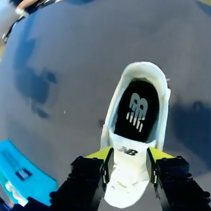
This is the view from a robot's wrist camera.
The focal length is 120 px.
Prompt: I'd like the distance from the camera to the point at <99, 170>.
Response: 0.075 meters or so.

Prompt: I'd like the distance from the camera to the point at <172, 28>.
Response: 0.184 meters or so.

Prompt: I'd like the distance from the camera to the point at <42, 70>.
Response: 0.304 meters or so.

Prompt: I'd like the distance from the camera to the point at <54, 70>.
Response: 0.285 meters or so.

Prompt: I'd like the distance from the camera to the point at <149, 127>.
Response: 0.171 meters or so.

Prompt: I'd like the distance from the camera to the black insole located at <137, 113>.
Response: 0.176 meters or so.

